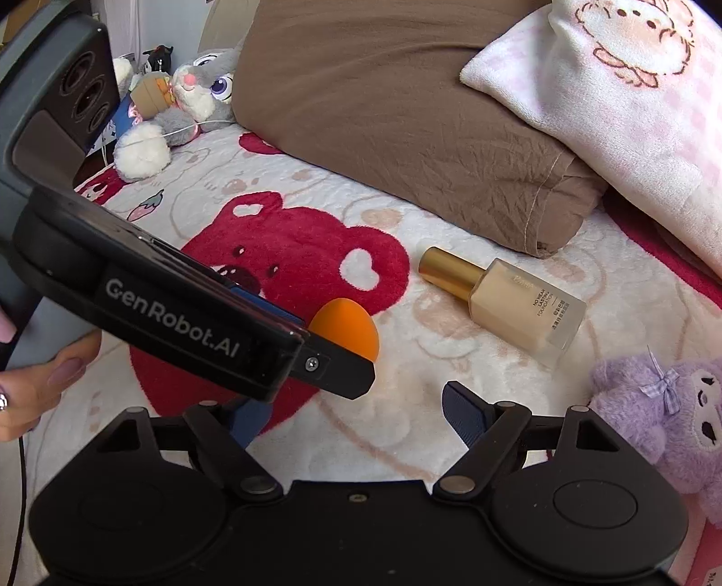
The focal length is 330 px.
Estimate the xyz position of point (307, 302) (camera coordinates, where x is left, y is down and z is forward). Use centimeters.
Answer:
(3.3, -0.7, 22.5)

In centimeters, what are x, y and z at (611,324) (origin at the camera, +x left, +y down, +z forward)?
(-15.9, 0.8, 16.7)

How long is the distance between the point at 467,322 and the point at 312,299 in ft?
0.335

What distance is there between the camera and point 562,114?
0.171 meters

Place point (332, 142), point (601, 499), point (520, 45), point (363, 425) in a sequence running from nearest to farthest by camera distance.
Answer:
1. point (601, 499)
2. point (363, 425)
3. point (520, 45)
4. point (332, 142)

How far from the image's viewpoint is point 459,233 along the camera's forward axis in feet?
0.822

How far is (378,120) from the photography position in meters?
0.276

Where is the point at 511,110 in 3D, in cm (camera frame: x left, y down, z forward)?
(-11.9, -15.5, 20.5)

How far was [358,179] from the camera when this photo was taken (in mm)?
315

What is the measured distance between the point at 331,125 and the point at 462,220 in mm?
185

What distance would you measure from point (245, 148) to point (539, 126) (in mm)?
438

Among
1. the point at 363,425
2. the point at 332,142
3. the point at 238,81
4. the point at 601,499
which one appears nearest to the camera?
the point at 601,499

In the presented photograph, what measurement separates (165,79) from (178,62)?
0.859m

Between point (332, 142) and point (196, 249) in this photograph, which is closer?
point (196, 249)

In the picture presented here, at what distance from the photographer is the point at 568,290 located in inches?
7.59

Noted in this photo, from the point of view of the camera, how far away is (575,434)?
0.066 meters

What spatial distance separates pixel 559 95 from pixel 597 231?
12.0cm

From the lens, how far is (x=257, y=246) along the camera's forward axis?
0.910 ft

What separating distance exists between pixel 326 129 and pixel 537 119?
0.227m

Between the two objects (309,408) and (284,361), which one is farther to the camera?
(309,408)

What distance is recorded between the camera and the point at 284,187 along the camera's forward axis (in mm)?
347

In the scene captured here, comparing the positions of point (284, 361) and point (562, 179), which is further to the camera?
point (562, 179)

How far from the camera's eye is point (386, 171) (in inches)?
11.18
